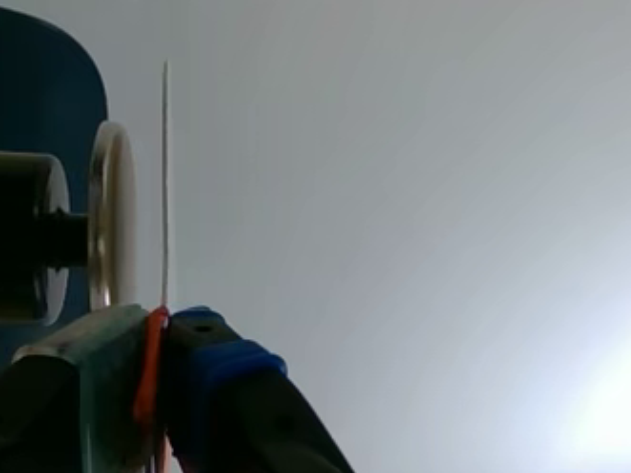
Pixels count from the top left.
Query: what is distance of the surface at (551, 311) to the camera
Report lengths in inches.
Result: 57
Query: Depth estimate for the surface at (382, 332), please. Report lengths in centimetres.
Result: 148
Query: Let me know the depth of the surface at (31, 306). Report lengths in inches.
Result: 6
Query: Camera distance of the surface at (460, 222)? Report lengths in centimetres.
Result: 128
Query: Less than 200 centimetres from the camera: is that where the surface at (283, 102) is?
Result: Yes
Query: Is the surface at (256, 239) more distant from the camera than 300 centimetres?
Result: No
